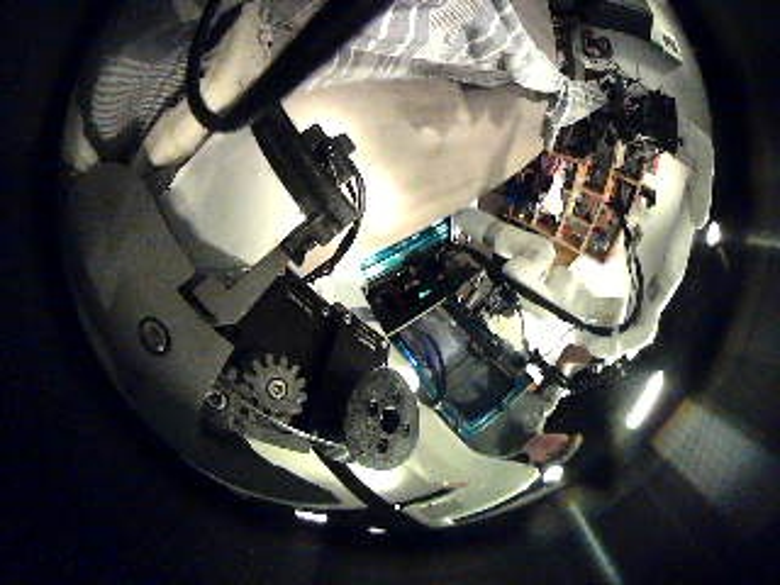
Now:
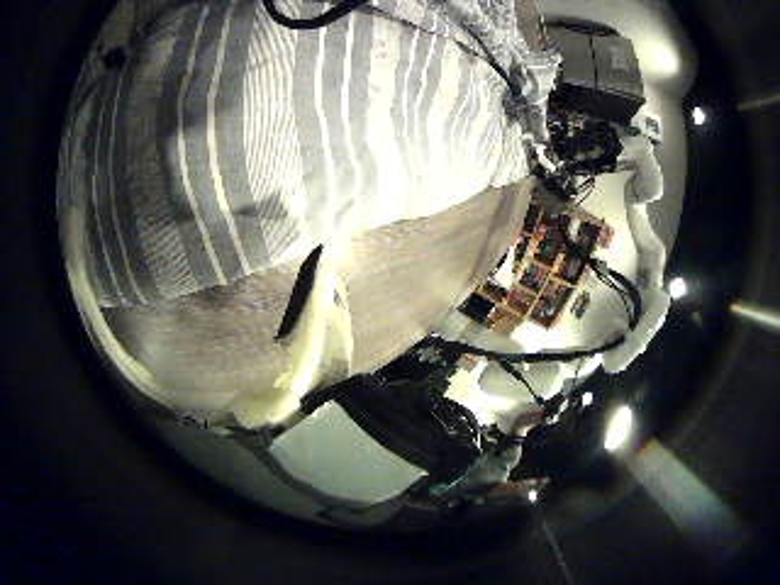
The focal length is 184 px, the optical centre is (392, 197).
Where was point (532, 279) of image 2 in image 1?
[584, 209]
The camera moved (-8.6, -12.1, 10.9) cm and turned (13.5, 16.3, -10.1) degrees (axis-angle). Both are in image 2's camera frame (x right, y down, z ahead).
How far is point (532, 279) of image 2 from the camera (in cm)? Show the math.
Match in image 1: (584, 209)
Lens distortion: too large to triangulate
Estimated depth ~ 187.0 cm
